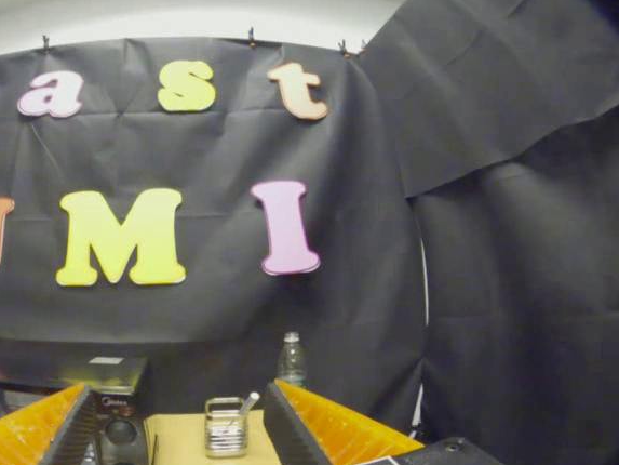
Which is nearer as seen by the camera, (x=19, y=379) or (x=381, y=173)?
(x=19, y=379)

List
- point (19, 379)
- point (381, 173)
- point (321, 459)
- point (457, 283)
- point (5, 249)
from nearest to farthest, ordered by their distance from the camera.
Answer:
point (321, 459), point (19, 379), point (5, 249), point (457, 283), point (381, 173)

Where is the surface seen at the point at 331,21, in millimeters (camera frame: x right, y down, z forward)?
(246, -1216, 1505)

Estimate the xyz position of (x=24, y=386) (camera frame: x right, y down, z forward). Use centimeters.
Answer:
(-30.6, 20.6, 25.8)

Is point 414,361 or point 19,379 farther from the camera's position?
point 414,361

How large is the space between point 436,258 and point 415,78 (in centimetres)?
66.9

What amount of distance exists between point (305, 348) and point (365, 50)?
133.1cm

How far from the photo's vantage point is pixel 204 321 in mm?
851

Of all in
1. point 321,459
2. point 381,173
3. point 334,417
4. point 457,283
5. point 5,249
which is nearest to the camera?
point 321,459

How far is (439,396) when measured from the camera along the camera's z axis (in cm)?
88.5

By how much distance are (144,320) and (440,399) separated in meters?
0.899

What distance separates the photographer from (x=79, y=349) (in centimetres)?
68.6

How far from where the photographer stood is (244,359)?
874 mm

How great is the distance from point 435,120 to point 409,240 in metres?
0.433

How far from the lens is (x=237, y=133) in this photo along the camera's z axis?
1053 millimetres

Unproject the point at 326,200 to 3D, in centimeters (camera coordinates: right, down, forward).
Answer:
(5.6, -10.7, 105.8)

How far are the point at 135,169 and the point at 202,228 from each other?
0.945ft

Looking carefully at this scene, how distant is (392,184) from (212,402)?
917 millimetres

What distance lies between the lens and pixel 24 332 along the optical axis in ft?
2.047

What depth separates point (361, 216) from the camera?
1.081 meters

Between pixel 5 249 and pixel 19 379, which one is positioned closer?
pixel 19 379

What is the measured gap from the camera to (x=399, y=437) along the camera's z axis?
9.7 cm

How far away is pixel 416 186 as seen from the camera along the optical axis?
43.37 inches
